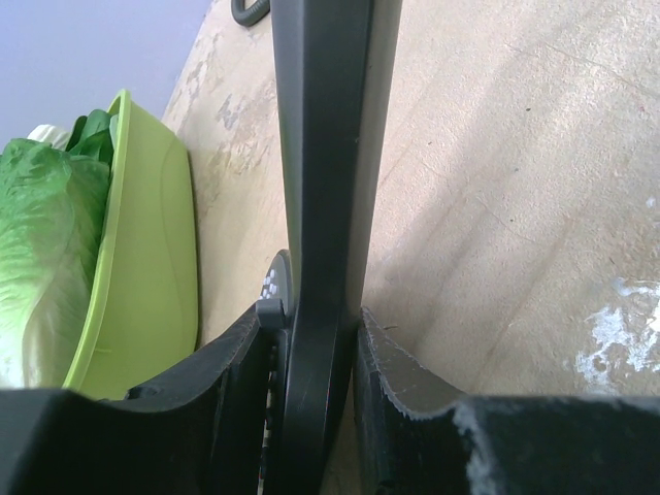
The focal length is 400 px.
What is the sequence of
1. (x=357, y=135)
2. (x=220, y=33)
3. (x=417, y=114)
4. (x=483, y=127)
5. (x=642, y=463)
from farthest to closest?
(x=220, y=33) → (x=417, y=114) → (x=483, y=127) → (x=357, y=135) → (x=642, y=463)

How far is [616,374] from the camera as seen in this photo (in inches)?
4.28

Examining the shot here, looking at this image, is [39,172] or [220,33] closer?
[39,172]

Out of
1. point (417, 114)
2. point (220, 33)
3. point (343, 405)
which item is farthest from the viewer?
point (220, 33)

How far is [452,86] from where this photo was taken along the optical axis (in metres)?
0.19

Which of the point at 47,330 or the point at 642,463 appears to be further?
the point at 47,330

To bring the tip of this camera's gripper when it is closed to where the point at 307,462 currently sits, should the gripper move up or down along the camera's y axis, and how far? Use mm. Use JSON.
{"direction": "down", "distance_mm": 36}

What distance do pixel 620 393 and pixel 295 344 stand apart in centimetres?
8.8

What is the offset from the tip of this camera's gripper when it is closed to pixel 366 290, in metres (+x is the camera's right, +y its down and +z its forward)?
(0.022, -0.006, 0.038)

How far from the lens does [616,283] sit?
11.5 cm

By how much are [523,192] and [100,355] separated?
234 mm

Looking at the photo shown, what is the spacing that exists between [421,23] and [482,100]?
0.253 ft

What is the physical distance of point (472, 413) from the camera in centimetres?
3.3

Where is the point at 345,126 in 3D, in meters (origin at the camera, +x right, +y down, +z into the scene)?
(0.002, -0.024, 0.079)

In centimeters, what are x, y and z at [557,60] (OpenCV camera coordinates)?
(8.4, -7.2, 15.1)

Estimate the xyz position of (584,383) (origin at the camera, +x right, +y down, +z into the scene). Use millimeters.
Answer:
(71, 38, 114)

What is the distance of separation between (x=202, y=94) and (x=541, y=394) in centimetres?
47.8

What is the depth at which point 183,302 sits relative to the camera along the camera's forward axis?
29.0cm

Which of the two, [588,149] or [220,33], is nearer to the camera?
[588,149]

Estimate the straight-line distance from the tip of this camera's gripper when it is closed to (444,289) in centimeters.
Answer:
5.2

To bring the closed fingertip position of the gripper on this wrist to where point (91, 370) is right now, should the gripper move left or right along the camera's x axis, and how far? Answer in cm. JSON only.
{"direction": "left", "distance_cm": 13.1}

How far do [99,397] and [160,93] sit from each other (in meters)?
0.49

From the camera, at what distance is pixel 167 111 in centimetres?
58.1

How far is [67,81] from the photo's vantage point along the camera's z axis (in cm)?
52.5

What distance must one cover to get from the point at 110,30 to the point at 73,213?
1.397 feet

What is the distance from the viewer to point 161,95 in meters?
0.59

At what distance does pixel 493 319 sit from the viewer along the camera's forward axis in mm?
139
